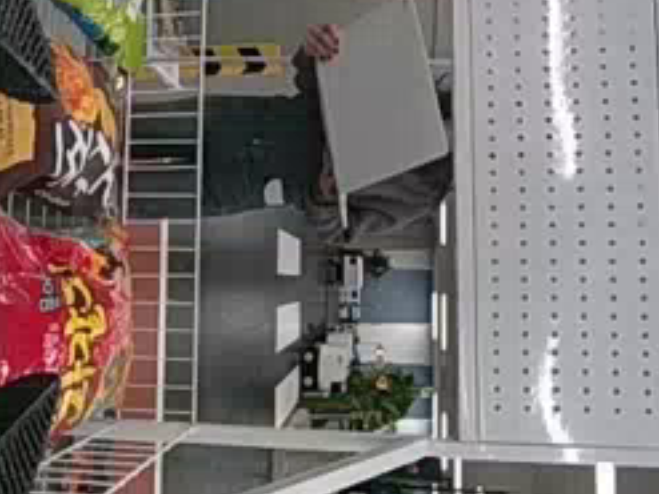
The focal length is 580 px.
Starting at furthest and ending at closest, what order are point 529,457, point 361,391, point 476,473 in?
point 361,391 > point 476,473 > point 529,457

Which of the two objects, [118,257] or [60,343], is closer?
[60,343]

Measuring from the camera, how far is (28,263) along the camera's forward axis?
336mm

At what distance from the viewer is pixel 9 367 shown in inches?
12.81

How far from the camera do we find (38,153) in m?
0.362

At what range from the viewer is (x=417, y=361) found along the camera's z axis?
9597 millimetres

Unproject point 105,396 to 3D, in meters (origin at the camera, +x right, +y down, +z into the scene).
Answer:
(-0.172, 0.114, 0.431)

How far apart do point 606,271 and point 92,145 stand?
1.452ft

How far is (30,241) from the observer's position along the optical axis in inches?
13.82

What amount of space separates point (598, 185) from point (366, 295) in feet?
30.028

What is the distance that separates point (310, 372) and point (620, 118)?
7.332 meters

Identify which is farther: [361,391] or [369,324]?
[369,324]

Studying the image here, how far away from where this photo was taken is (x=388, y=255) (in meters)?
10.087

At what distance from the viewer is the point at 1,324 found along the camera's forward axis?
31.5 cm

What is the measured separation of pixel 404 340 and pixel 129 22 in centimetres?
934.5

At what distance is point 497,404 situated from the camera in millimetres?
521

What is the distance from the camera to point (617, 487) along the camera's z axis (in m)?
3.584

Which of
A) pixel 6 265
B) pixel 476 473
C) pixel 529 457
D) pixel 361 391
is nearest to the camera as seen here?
pixel 6 265

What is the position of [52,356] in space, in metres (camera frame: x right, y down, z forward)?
(-0.172, 0.068, 0.346)

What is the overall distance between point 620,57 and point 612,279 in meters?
0.207

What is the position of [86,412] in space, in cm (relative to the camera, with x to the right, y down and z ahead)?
(-17.5, 11.9, 40.5)

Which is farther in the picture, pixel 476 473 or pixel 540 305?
pixel 476 473

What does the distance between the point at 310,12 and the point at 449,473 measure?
5.729 m
